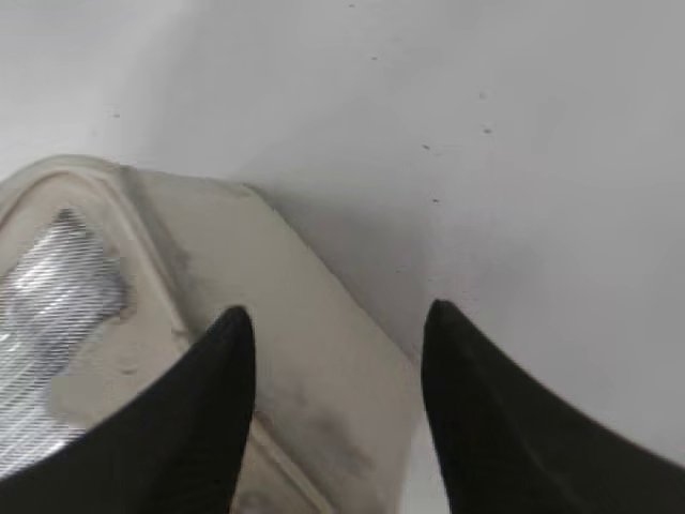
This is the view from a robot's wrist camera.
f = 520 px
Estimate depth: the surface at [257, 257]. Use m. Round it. Maybe 0.22 metres.
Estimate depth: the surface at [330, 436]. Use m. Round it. Maybe 0.17 metres.
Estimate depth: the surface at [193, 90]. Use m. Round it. Maybe 0.29 metres.
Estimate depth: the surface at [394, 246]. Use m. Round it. Maybe 0.27 metres.
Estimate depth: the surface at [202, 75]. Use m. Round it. Maybe 0.28 metres.
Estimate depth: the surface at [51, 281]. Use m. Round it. Maybe 0.16 metres.
